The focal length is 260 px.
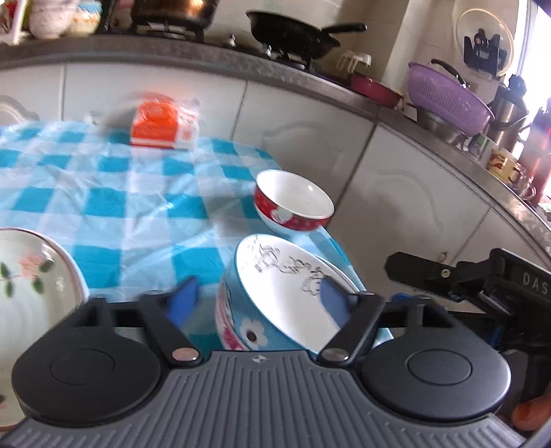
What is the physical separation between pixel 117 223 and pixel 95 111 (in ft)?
1.043

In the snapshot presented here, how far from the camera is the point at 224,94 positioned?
47.8 cm

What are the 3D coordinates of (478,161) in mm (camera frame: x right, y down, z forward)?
(577, -151, 490)

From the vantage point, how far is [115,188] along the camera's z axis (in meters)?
0.290

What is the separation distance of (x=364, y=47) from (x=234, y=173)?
3.026 feet

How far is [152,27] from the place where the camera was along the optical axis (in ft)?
1.589

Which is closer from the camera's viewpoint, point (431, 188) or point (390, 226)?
point (431, 188)

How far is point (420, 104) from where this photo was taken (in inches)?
20.27

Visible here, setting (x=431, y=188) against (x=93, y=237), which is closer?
(x=93, y=237)

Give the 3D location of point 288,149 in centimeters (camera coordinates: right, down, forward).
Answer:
(6.2, -16.8, 61.1)

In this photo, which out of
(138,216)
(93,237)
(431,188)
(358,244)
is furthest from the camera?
(358,244)

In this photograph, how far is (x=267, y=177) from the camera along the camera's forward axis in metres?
0.348

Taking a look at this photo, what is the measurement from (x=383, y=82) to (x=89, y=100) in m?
0.970

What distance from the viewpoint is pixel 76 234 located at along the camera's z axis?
213mm

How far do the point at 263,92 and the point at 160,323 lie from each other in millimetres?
525

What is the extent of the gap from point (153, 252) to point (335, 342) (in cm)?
21.5

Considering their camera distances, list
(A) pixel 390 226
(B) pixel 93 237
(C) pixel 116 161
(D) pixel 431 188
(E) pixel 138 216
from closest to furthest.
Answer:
1. (B) pixel 93 237
2. (E) pixel 138 216
3. (C) pixel 116 161
4. (D) pixel 431 188
5. (A) pixel 390 226

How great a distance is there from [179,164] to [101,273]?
0.795ft

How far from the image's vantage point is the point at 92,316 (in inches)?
2.91

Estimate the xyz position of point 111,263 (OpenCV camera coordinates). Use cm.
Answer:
(-14.1, 4.2, 20.6)

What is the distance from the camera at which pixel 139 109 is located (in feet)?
1.282

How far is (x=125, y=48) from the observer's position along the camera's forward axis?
1.091ft
